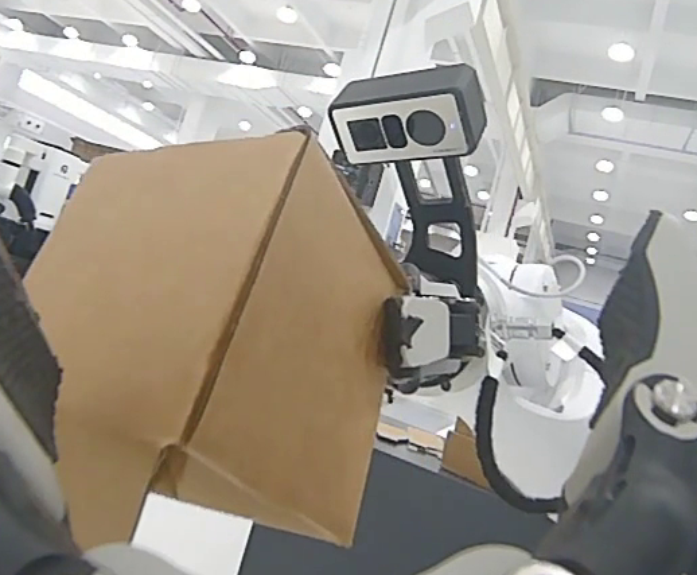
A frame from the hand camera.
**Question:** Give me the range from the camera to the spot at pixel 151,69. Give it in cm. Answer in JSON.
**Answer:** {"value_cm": 608.6}

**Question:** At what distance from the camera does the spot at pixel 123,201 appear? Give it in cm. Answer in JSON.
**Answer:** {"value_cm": 17.1}

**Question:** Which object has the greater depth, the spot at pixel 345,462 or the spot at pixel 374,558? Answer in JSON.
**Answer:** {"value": "spot at pixel 374,558"}

